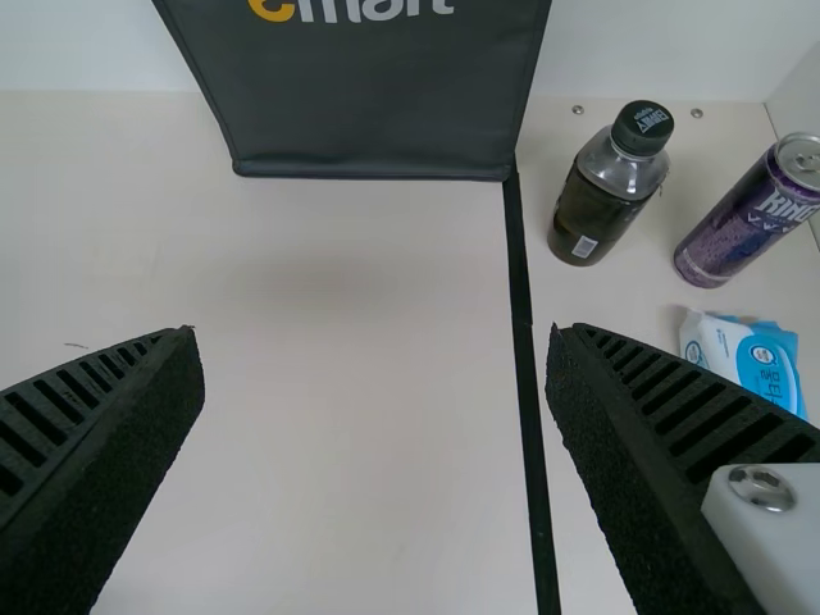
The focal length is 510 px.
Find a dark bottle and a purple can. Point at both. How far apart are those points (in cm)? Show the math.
Dark bottle: at (609, 186), depth: about 40.2 cm
Purple can: at (756, 212), depth: about 39.7 cm
Difference across the image: about 11.9 cm
Depth difference = 40.2 - 39.7 = 0.5 cm
Total distance = sqrt(difference across the image^2 + depth difference^2) = sqrt(11.9^2 + 0.5^2) = 11.9 cm
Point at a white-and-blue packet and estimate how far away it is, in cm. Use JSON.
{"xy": [746, 361], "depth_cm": 42.1}
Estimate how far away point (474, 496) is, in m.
0.41
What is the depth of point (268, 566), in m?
0.39
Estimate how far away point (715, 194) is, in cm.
55.4
